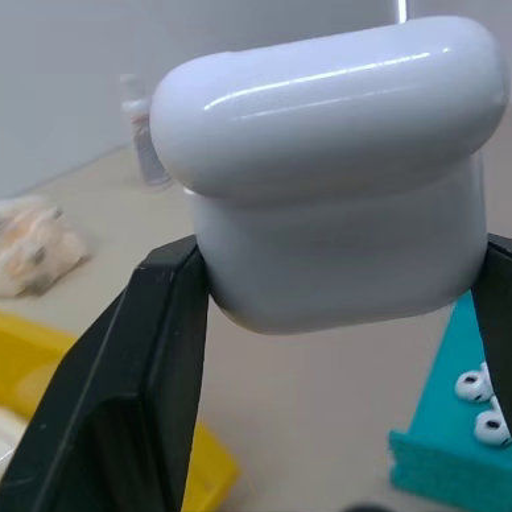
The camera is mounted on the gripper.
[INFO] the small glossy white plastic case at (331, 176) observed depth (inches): 2.8
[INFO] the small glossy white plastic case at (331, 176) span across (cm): 4.4
